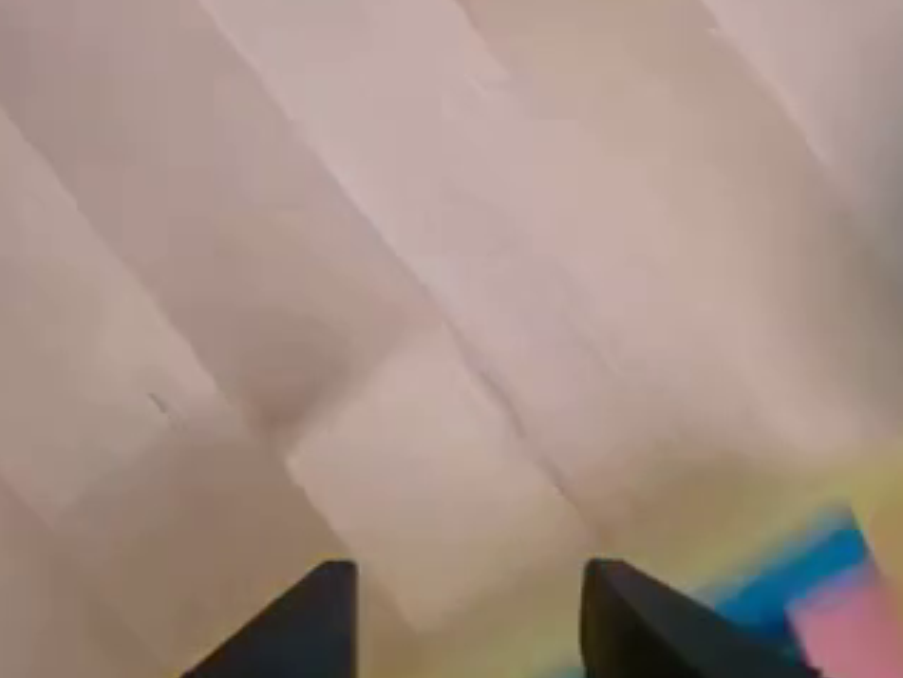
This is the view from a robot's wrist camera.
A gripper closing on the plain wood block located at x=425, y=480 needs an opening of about 0.044 m.
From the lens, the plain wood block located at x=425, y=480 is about 0.203 m away.
